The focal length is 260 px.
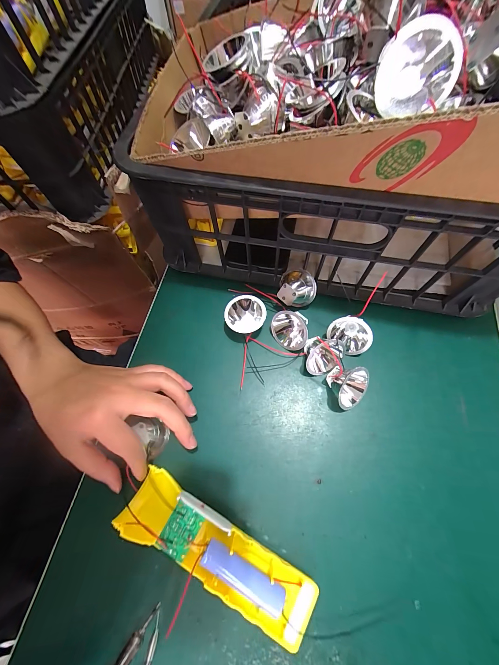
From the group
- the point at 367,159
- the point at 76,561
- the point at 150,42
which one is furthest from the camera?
the point at 150,42

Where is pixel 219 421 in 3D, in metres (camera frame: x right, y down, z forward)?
(-0.030, 0.091, 0.263)

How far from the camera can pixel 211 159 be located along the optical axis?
19.7 cm

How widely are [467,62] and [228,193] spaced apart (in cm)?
16.3

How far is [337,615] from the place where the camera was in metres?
0.202

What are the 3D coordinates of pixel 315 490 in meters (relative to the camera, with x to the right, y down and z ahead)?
(0.061, 0.144, 0.235)

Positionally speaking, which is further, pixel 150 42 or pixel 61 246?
pixel 150 42

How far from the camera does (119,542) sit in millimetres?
233

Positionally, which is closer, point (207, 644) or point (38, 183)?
point (207, 644)

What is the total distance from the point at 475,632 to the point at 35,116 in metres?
0.622

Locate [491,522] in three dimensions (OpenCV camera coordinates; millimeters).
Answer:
(207, 162, 219)

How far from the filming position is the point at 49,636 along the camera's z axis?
0.205 meters

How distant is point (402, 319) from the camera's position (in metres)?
0.293

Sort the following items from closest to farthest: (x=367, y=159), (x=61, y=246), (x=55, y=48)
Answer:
(x=367, y=159), (x=55, y=48), (x=61, y=246)

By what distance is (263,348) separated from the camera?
290 mm

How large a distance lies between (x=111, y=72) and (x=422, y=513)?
68.3 cm

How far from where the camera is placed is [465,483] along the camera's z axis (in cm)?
23.1

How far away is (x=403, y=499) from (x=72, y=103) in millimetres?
569

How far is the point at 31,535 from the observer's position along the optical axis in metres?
0.278

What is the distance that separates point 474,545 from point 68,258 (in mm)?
594

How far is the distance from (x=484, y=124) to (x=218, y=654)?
389 mm

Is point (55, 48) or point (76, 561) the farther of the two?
point (55, 48)

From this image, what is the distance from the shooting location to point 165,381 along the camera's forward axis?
230mm
